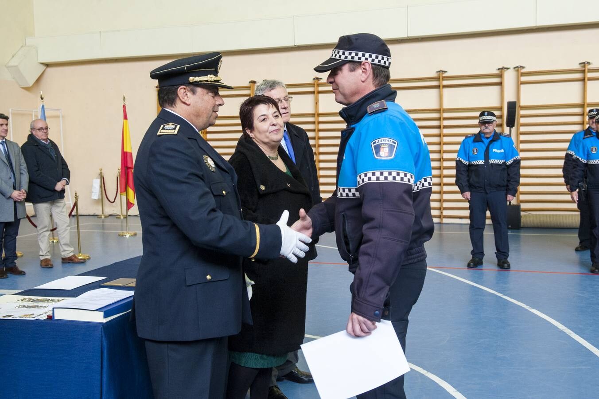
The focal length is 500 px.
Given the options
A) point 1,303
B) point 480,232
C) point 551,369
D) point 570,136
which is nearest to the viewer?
point 1,303

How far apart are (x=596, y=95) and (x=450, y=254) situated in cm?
423

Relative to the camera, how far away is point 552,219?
8328 mm

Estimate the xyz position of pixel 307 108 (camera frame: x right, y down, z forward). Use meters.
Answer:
(0.15, -1.77, 9.83)

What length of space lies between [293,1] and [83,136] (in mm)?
5575

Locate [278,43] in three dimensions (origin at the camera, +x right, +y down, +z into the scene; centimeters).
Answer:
(-40, -299, 964)

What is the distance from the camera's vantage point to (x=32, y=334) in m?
1.83

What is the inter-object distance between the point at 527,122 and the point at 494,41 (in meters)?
1.51

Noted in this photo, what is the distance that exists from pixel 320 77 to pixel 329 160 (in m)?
1.59

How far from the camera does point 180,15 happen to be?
10375 mm

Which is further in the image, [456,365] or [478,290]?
[478,290]

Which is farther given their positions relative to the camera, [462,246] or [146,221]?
[462,246]

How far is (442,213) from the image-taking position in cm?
923

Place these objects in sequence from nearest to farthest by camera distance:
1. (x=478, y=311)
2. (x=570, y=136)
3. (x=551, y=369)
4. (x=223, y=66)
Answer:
(x=551, y=369)
(x=478, y=311)
(x=570, y=136)
(x=223, y=66)

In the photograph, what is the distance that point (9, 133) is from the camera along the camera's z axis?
10.5 meters

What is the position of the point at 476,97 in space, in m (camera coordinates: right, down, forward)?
(3.12, -1.80, 8.88)

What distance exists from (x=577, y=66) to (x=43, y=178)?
8.31 meters

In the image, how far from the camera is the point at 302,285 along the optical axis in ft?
7.95

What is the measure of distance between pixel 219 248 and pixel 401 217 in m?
0.60

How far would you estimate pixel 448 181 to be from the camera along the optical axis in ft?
30.3

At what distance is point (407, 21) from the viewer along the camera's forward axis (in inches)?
349

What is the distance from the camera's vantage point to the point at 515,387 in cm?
280

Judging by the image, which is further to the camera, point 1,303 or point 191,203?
point 1,303
